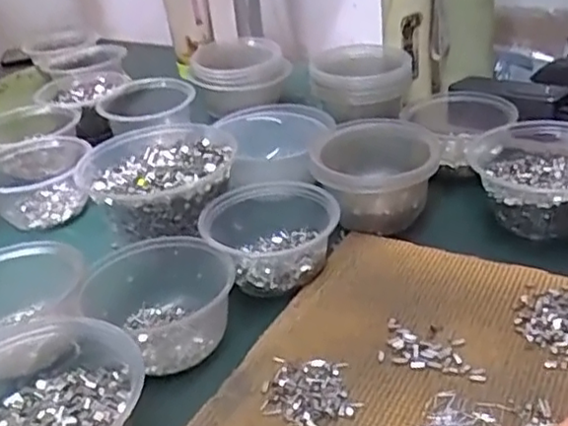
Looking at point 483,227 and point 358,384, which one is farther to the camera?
point 483,227

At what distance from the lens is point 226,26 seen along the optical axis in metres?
1.031

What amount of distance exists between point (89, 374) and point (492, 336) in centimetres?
27.5

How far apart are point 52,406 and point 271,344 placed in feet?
0.492

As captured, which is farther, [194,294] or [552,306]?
[194,294]

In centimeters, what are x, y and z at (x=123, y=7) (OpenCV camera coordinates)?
(-31.3, -40.2, 130.6)

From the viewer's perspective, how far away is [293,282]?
530 millimetres

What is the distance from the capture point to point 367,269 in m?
0.548

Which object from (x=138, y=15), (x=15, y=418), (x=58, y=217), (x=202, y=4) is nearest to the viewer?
(x=15, y=418)

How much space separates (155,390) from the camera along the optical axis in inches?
18.34

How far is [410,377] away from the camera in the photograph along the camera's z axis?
1.449 feet

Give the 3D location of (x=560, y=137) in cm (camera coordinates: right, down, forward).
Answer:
(27.6, -7.5, 65.2)

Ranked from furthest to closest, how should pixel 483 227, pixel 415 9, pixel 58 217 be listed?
pixel 415 9 → pixel 58 217 → pixel 483 227

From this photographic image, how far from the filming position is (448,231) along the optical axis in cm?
60.3

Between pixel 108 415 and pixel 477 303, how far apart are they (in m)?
0.271

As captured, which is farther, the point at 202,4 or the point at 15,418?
the point at 202,4

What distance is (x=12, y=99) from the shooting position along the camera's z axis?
3.212 ft

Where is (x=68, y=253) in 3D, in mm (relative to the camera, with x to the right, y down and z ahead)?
(-173, 33, 543)

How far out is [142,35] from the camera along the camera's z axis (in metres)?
1.325

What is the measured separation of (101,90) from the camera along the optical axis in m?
0.886

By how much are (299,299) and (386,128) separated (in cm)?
20.6

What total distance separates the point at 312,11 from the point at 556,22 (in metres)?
0.432

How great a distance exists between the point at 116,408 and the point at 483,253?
0.352 meters
